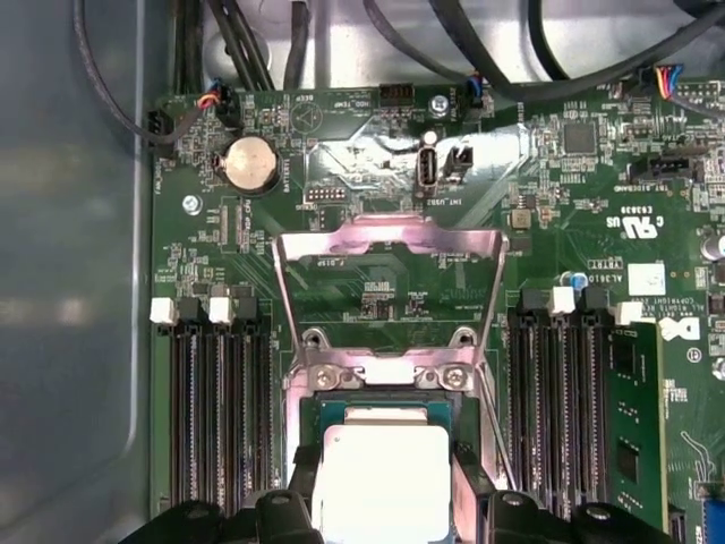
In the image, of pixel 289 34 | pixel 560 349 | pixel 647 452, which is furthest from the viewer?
pixel 289 34

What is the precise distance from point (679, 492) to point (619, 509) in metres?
0.087

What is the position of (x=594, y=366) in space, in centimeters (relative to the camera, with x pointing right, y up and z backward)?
(8.2, -3.2, -15.7)

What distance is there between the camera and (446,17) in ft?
0.399

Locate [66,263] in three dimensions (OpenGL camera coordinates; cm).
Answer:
(-8.5, 0.4, -12.9)

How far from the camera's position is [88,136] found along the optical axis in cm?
13.9

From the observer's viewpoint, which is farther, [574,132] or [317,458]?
[574,132]

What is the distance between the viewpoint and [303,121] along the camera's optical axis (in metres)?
0.172

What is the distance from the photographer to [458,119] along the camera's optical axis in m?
0.169

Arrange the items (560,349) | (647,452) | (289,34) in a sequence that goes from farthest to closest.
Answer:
(289,34) → (560,349) → (647,452)

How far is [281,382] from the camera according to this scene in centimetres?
16.6

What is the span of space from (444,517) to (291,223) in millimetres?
115

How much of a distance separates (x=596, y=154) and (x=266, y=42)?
14.1cm

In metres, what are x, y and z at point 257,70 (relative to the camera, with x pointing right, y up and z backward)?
(-0.042, 0.085, -0.185)

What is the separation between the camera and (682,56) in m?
0.175

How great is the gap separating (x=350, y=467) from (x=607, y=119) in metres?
0.156

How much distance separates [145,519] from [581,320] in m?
0.175

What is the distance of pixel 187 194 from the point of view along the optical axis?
0.567ft

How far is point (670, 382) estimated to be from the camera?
0.527ft

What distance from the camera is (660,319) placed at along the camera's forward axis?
16.2 cm

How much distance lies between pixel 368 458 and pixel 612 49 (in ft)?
0.606

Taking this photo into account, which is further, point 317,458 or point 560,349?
point 560,349

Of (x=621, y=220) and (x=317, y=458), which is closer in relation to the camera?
(x=317, y=458)
